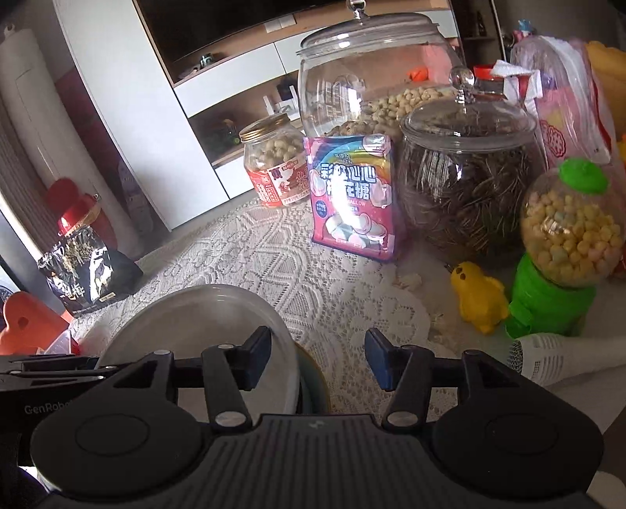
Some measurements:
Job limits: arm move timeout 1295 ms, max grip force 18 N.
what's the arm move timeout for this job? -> The arm move timeout is 1295 ms.
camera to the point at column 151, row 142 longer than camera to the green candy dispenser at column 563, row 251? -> Yes.
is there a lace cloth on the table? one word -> Yes
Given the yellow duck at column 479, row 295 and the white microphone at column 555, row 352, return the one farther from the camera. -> The yellow duck.
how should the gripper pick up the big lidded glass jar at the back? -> Grip it gently but firmly around the glass body and keep it upright, since the lid may lift off if it's pulled by the knob.
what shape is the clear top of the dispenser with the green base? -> It's roughly spherical, like a globe.
